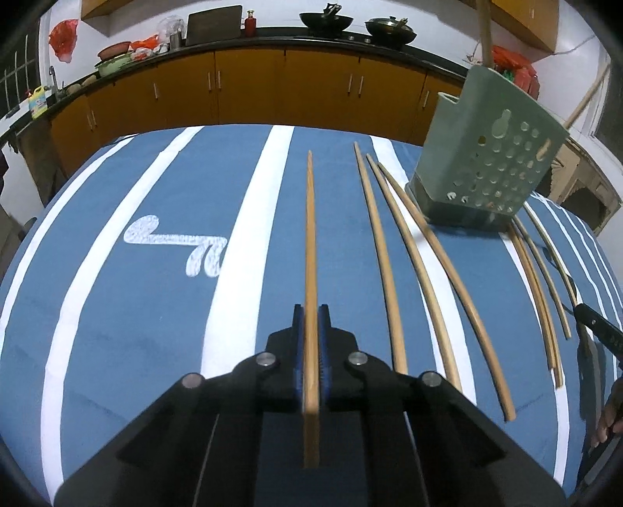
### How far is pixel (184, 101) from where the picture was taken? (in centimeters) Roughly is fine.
105 cm.

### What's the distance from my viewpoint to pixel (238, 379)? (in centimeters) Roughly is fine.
7 cm.

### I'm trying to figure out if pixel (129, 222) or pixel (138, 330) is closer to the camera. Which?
Pixel (138, 330).

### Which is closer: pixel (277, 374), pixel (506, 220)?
Pixel (277, 374).

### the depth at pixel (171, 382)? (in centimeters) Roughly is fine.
10 cm.

